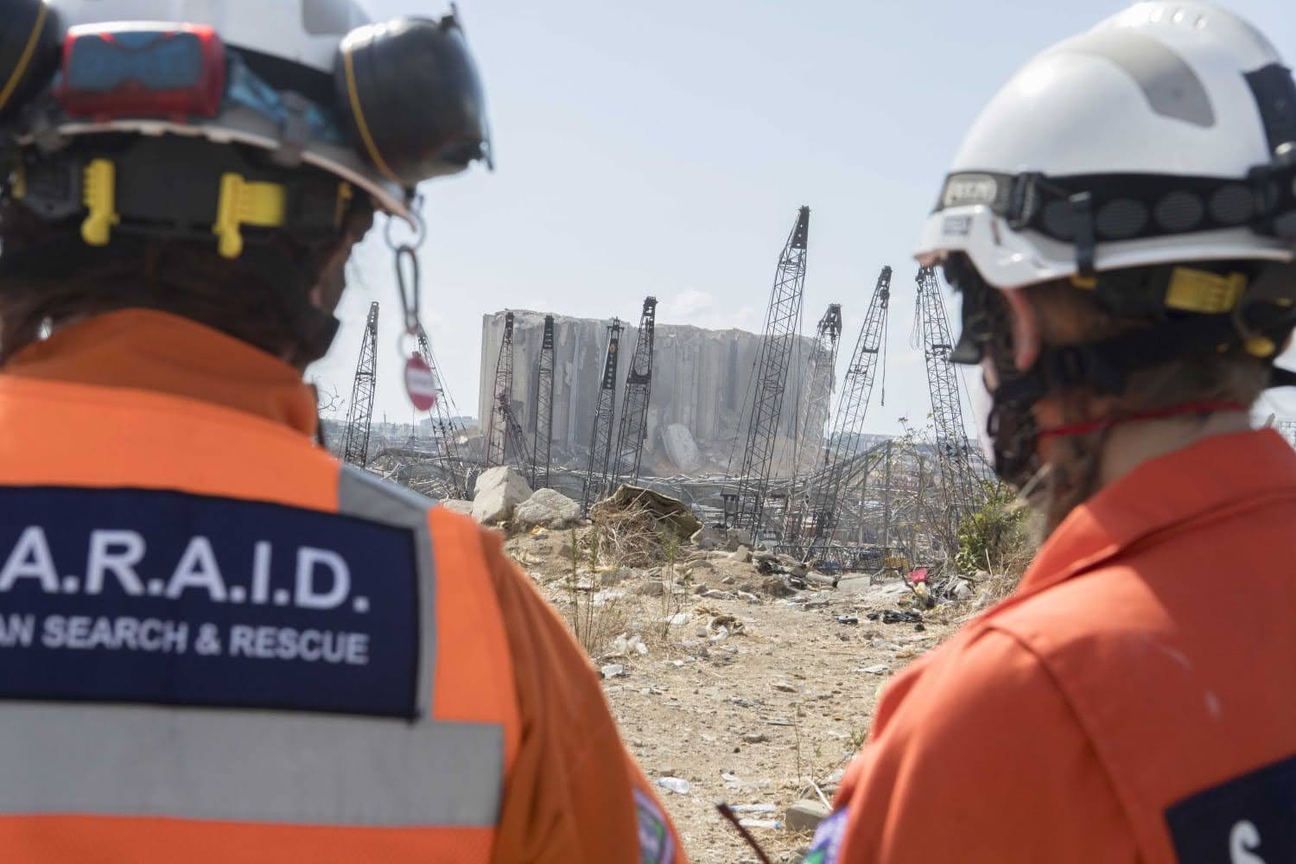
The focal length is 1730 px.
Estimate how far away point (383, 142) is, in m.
0.983
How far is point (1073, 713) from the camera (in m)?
0.843
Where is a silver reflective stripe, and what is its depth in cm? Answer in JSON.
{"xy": [409, 517], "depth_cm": 86.4}
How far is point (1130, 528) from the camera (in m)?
0.895
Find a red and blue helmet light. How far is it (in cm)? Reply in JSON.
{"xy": [142, 72], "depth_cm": 91.9}
